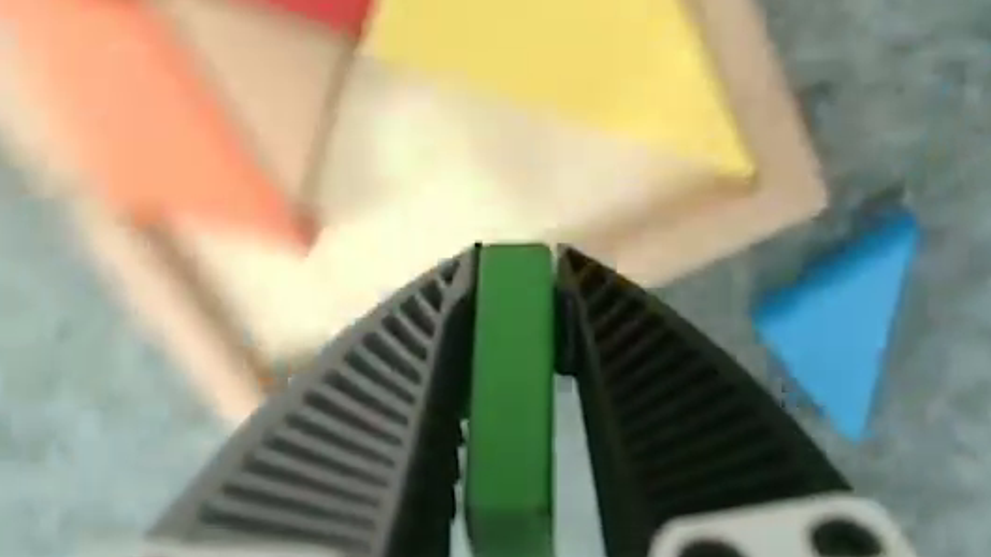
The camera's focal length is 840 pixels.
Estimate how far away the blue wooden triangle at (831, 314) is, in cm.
15.2
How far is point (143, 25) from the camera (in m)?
0.140
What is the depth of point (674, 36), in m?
0.141
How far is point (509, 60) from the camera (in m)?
0.143
